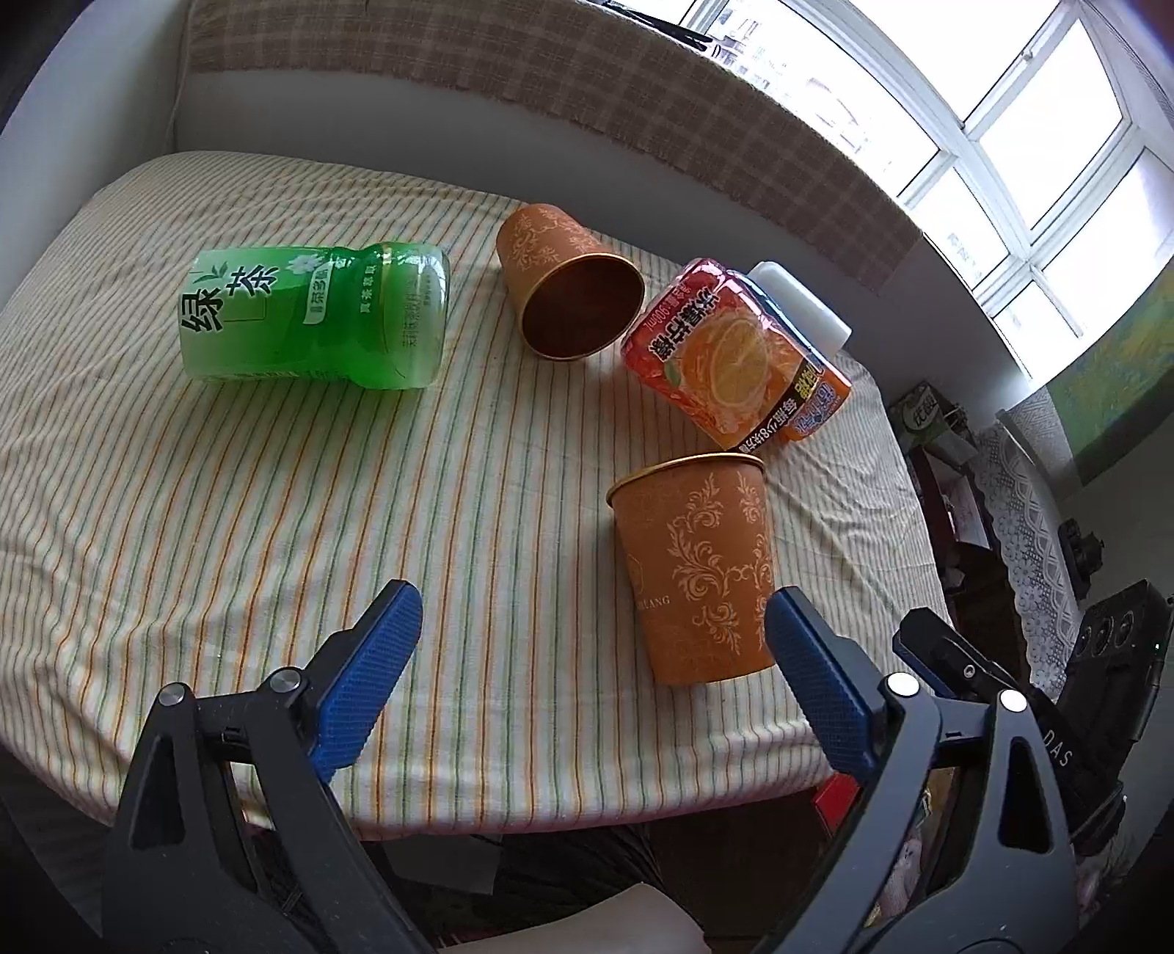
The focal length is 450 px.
Query: Give me the direct distance from the orange patterned cup @ (690,518) to the green bottle @ (360,316). Report lengths in m.
Result: 0.145
Query: For a two-finger grasp, how wide is the orange patterned cup @ (690,518) (m)?
Result: 0.057
